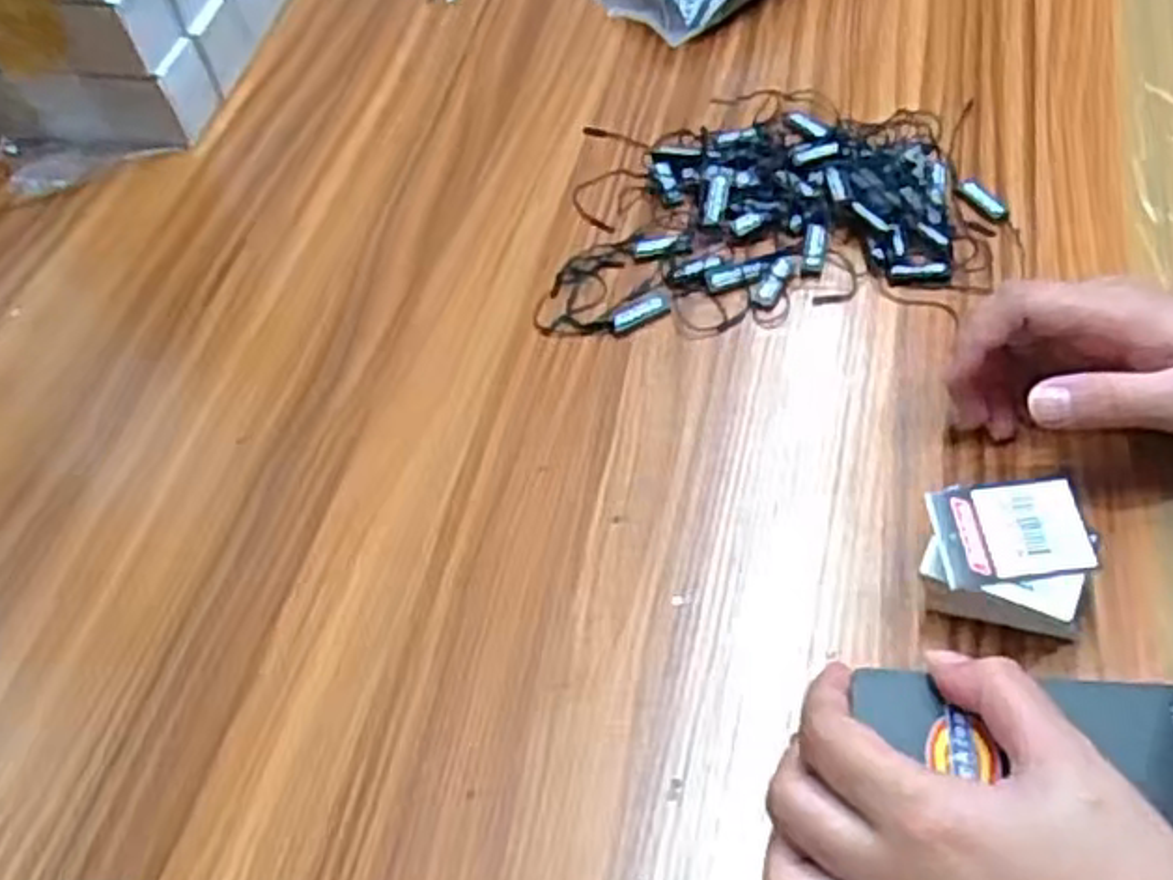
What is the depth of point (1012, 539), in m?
0.371
